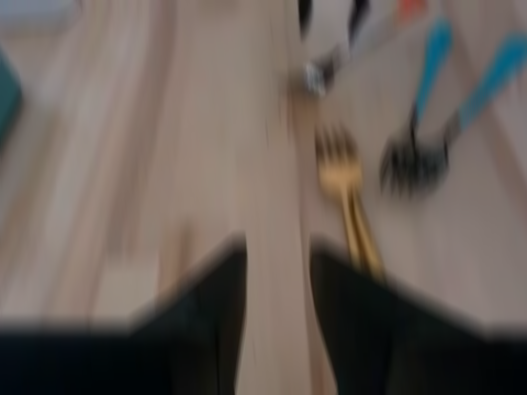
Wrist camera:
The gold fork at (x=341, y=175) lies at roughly 22.1 centimeters from the camera.
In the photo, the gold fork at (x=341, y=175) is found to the right of the gripper.
